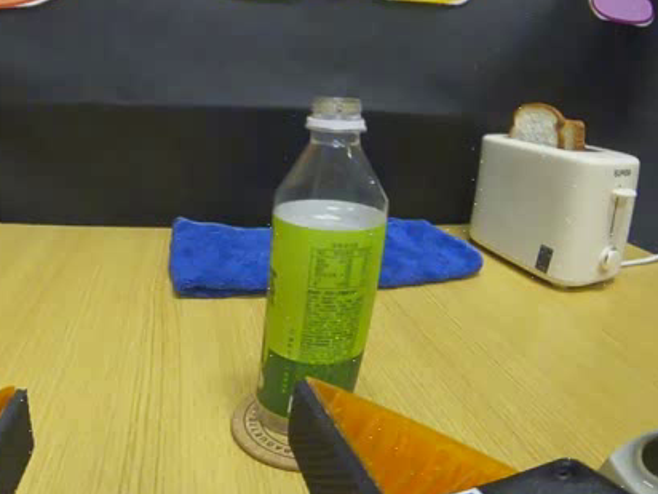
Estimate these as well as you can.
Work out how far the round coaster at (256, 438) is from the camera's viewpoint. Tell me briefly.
The round coaster at (256, 438) sits about 27.0 cm away.
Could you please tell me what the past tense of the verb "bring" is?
The past tense of "bring" is "brought".
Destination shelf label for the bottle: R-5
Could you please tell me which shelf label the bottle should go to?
The bottle should go to the shelf labelled R-5.
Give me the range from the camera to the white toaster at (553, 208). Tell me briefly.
Around 52.0 cm.
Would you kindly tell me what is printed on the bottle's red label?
The label is green, with a printed table and small text.
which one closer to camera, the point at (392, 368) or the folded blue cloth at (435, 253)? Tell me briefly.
the point at (392, 368)
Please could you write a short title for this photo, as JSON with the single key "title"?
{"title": "Bottle and Toaster on a Wooden Table"}
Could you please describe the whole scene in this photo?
An uncapped clear bottle with a green label stands on a round coaster on a light wooden table, between the orange and black fingers of a gripper. Behind it lies a folded blue cloth, and to the right is a white toaster with bread sticking out of the top. A dark backdrop covers the area behind the table.
